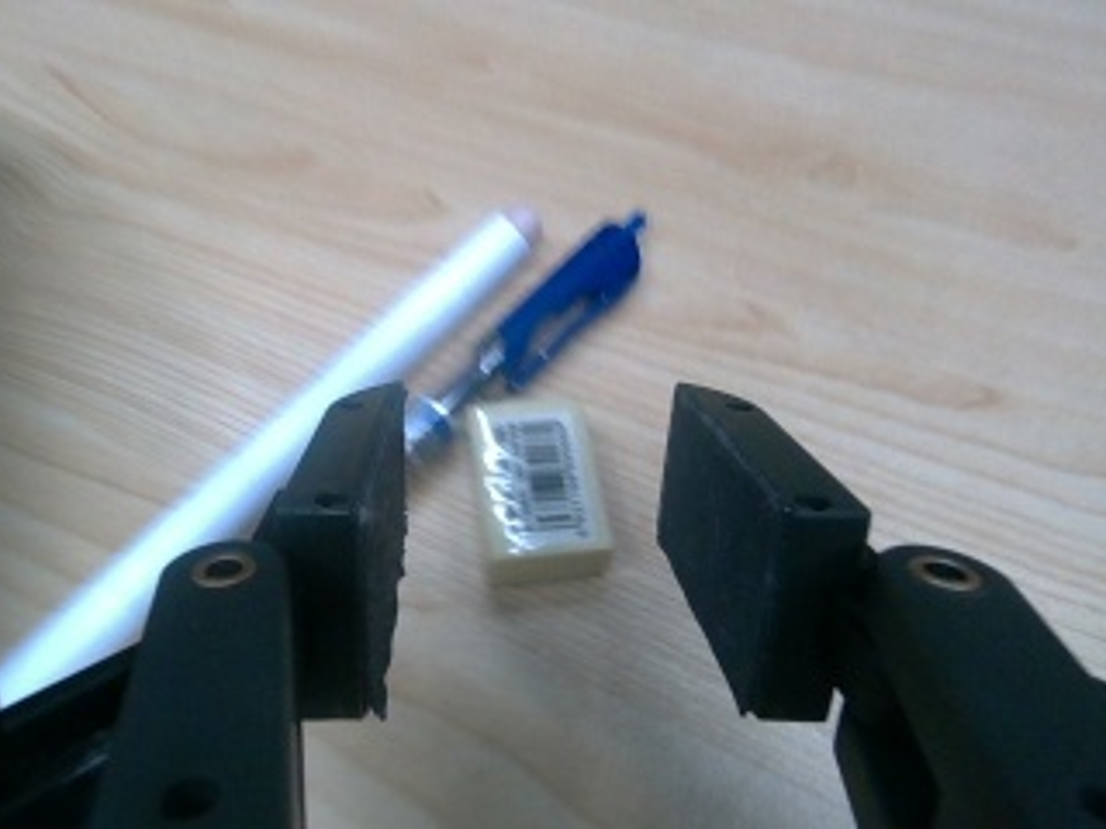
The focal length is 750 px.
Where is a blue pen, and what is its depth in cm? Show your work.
Location: (544, 326)
Edge pixels: (508, 315), (550, 360)
Span in pixels = sqrt((550 - 508)**2 + (360 - 315)**2) = 62 px
Actual span ~ 1.3 cm
Depth = focal length * actual span / span in pixels = 750 * 1.3 / 62 = 15.7 cm
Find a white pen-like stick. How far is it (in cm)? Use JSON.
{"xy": [264, 461], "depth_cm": 14.2}
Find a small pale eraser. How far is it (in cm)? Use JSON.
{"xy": [537, 488], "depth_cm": 13.5}
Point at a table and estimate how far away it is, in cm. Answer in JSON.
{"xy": [941, 208], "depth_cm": 19.2}
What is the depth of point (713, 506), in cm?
8.8
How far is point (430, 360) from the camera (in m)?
0.167
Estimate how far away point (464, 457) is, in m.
0.154
